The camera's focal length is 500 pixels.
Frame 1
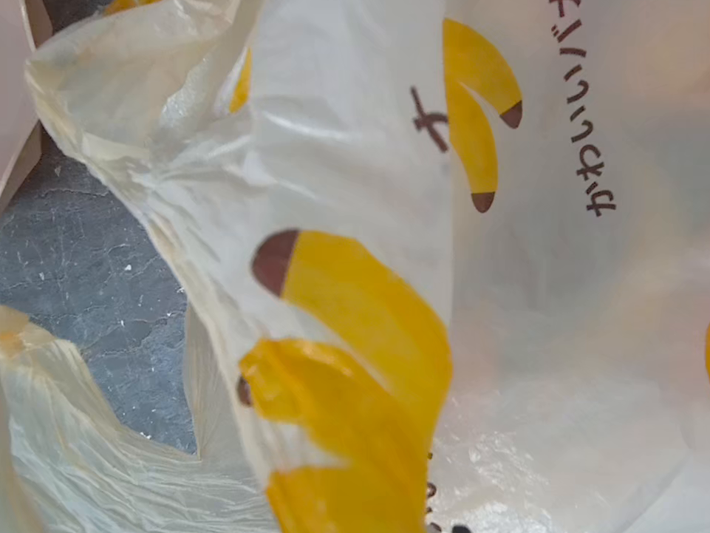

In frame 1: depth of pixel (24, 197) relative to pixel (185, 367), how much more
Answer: 3.3 inches
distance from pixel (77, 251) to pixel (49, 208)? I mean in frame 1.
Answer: 1.3 inches
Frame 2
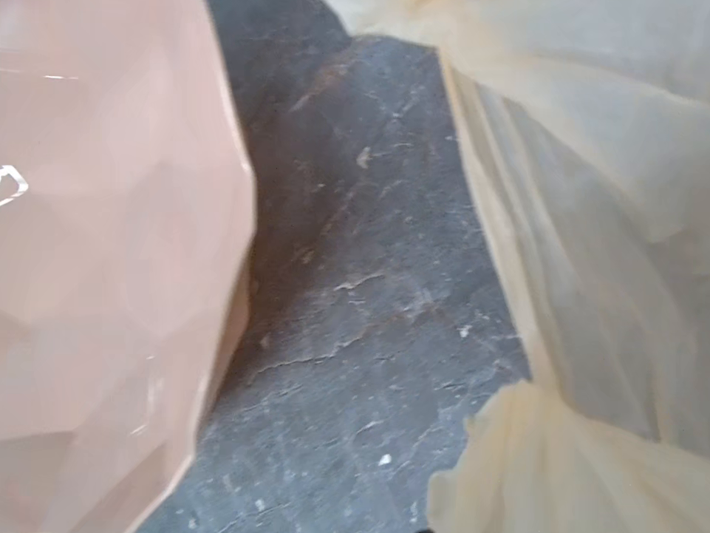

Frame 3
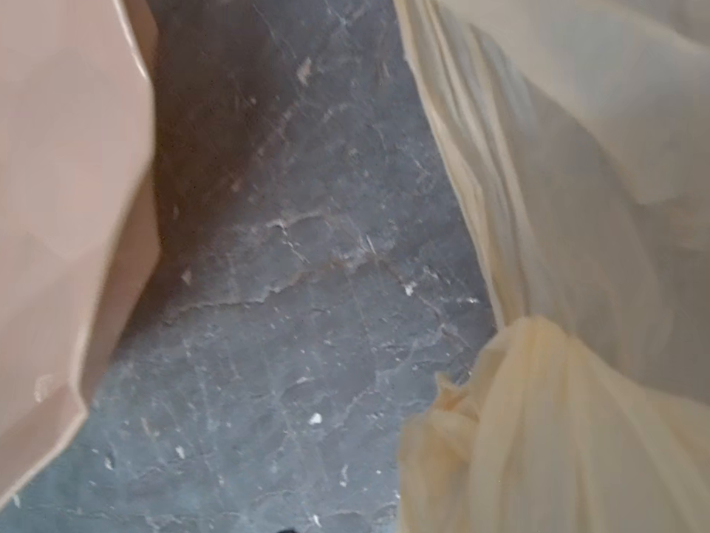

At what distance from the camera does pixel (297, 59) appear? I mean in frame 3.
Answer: 7.0 inches
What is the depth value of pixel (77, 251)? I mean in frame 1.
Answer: 14.3 inches
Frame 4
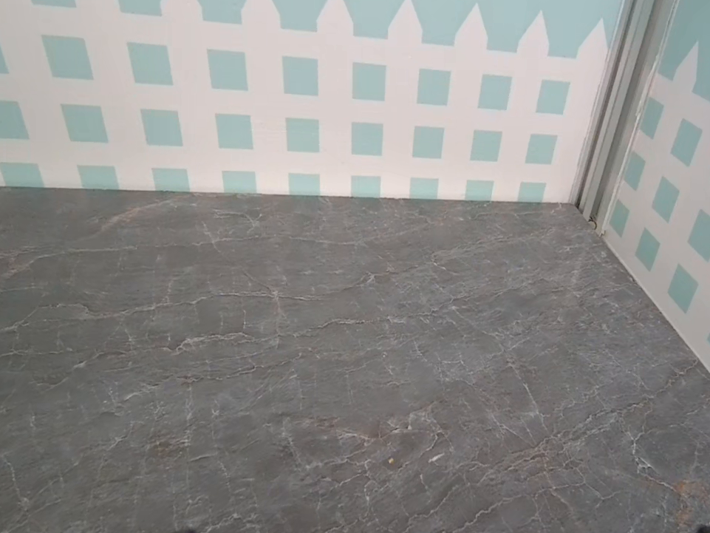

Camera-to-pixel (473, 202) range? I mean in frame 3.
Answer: 5.7 inches
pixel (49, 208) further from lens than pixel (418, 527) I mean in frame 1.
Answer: yes
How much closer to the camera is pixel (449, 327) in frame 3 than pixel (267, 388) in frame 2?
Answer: 3.2 inches
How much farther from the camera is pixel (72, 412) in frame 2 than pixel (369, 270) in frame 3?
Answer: 4.3 inches
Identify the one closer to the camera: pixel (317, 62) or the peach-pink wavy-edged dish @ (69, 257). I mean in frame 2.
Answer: pixel (317, 62)
